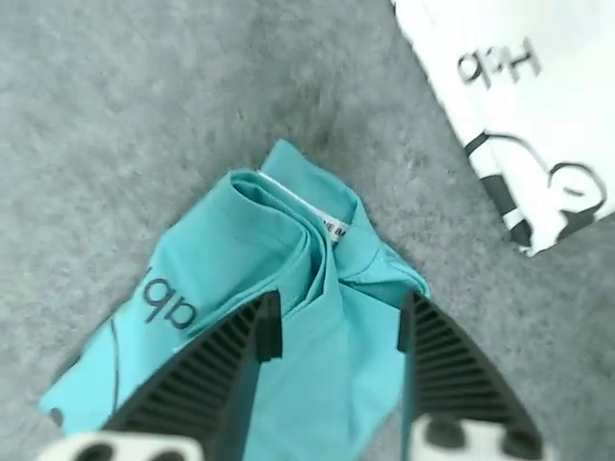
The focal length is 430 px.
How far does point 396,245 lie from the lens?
8.84 inches

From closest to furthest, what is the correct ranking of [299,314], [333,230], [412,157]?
[299,314] < [333,230] < [412,157]

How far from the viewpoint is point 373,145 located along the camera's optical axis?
226 mm

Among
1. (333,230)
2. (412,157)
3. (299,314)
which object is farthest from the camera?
(412,157)

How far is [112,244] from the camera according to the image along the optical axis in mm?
226

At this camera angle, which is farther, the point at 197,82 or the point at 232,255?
the point at 197,82

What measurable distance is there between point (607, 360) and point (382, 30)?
206 millimetres

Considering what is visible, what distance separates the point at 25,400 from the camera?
0.222m

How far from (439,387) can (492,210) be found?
15.8 cm

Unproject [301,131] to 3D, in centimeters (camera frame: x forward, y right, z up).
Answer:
(22.7, -0.2, 5.3)

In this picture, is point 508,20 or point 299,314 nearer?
point 299,314

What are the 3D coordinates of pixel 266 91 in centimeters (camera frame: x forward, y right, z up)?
(22.8, -2.1, 7.4)

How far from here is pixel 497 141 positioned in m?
0.211

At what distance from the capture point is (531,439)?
7.6cm

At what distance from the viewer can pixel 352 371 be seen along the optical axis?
18.7cm

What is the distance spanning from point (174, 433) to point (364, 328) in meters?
0.121

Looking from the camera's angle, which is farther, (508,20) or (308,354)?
(508,20)

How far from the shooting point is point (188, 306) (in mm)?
183

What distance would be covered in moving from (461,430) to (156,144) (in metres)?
0.202

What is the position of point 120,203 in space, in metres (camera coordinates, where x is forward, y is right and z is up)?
(0.227, -0.097, 0.015)

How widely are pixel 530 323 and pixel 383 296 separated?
0.276ft

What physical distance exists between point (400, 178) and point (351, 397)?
11.0cm

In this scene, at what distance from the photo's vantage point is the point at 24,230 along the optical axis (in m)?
0.227
